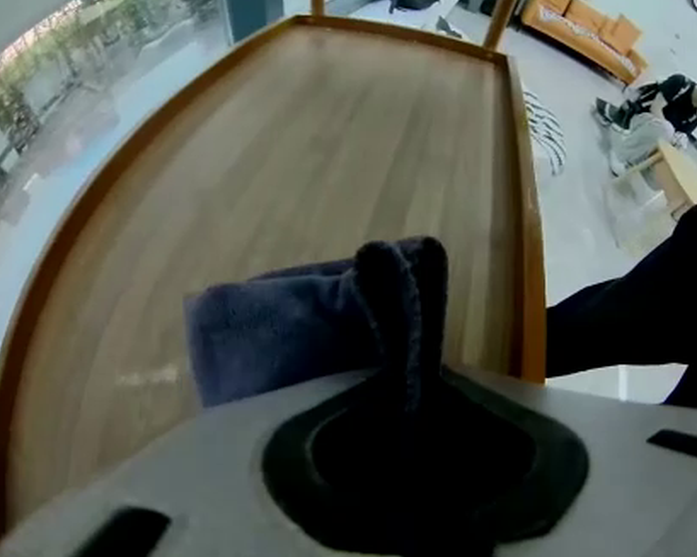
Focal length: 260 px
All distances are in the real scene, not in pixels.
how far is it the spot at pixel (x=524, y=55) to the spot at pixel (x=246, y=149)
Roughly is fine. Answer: 283 centimetres.
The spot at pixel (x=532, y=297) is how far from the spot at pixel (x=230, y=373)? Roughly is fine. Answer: 14 centimetres.
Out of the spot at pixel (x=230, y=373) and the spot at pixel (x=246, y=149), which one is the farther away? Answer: The spot at pixel (x=246, y=149).
